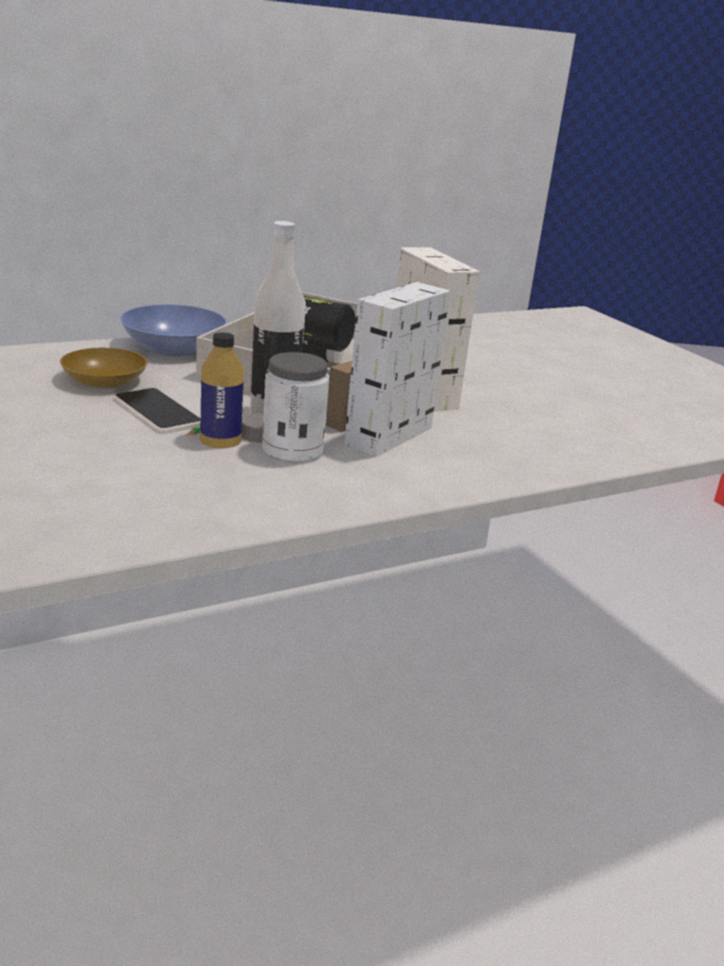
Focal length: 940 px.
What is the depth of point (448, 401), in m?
1.577
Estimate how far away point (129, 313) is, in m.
1.738
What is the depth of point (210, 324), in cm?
178.0
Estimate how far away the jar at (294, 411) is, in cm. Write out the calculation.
Actual size ≈ 15.5 cm
Edges: (291, 462), (299, 353)
Size in the image = √((299 - 291)² + (462 - 353)²) = 109 px
Distance = focal length · actual size / size in the image = 940 · 15.5 / 109 = 133.7 cm
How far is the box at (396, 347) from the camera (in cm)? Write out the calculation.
Actual size ≈ 24.8 cm
Edges: (382, 453), (405, 286)
Size in the image = √((405 - 382)² + (453 - 286)²) = 169 px
Distance = focal length · actual size / size in the image = 940 · 24.8 / 169 = 137.9 cm
